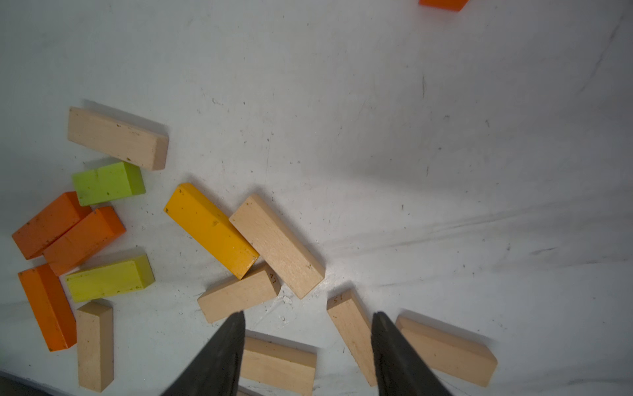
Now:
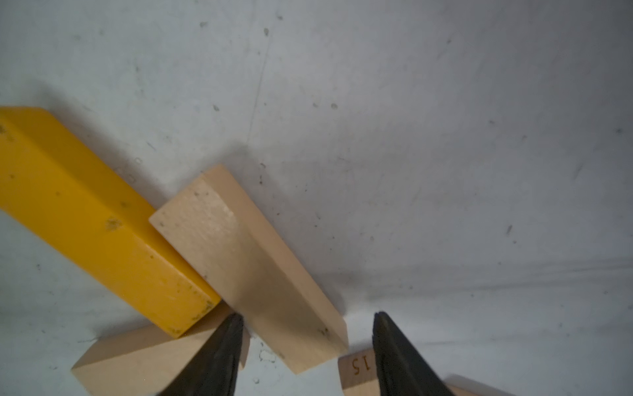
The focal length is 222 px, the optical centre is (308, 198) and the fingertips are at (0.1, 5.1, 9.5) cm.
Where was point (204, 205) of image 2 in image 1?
[251, 209]
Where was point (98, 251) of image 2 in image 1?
[209, 236]
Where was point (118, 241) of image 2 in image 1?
[217, 230]
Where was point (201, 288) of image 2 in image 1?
[250, 250]
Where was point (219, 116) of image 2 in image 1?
[252, 174]
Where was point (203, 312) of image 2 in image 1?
[251, 263]
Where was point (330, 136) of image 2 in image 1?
[299, 174]
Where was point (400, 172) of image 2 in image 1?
[335, 185]
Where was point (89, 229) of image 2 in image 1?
[206, 226]
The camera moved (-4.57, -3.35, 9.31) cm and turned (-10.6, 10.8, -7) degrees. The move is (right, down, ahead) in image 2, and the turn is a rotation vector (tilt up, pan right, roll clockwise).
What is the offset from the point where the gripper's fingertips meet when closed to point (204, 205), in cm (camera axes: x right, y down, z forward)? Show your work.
Same point in image 1: (251, 209)
Lens distortion: small
Without the rotation = (251, 209) rotated by (10.6, -10.8, 7) degrees = (204, 157)
Disparity in y = 157 − 205 = -48 px
Pixels from centre = 157 − 198 = -41 px
Depth = (focal length × move down − pixels from centre × move ahead) / disparity = (222 × (-3.35) − (-41) × 9.31) / (-48) = (-743.7 − (-381.71)) / (-48) = -361.99 / (-48) = 7.5 cm
Right of the camera = (x − centre x) × depth / focal length = (204 − 308) × 7.5 / 222 = -3.5 cm
Down from the camera = (y − centre y) × depth / focal length = (205 − 198) × 7.5 / 222 = 0.2 cm
From the fingertips = (right, down, depth) − fingertips = (-3.5, 0.2, 7.5) − (0.1, 5.1, 9.5) = (-3.6, -4.9, -2.0) cm
Between the fingers? no
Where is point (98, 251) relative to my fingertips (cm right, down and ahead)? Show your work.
Same point in image 1: (209, 236)
Lens distortion: small
Without the rotation = (209, 236) rotated by (10.6, -10.8, 7) degrees = (153, 180)
Disparity in y = 180 − 251 = -71 px
Pixels from centre = 180 − 198 = -18 px
Depth = (focal length × move down − pixels from centre × move ahead) / disparity = (222 × (-3.35) − (-18) × 9.31) / (-71) = (-743.7 − (-167.58)) / (-71) = -576.12 / (-71) = 8.1 cm
Right of the camera = (x − centre x) × depth / focal length = (98 − 308) × 8.1 / 222 = -7.7 cm
Down from the camera = (y − centre y) × depth / focal length = (251 − 198) × 8.1 / 222 = 1.9 cm
From the fingertips = (right, down, depth) − fingertips = (-7.7, 1.9, 8.1) − (0.1, 5.1, 9.5) = (-7.8, -3.2, -1.4) cm
Between the fingers? no
